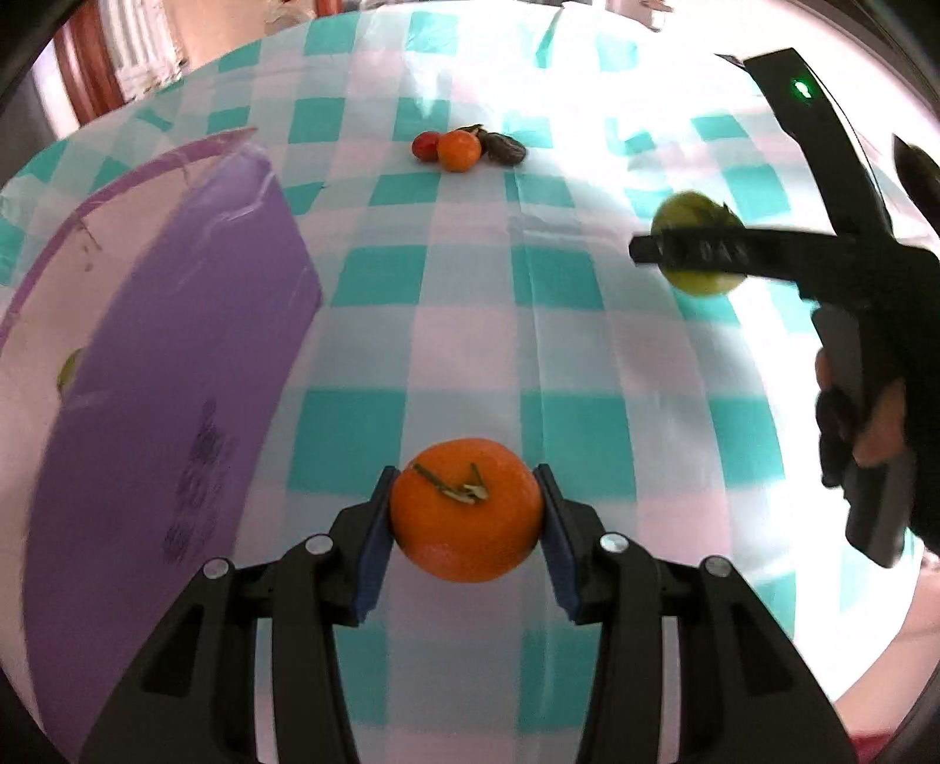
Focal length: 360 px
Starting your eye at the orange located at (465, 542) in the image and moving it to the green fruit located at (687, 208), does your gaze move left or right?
Right

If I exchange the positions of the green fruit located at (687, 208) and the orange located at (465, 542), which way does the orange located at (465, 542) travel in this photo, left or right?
Right

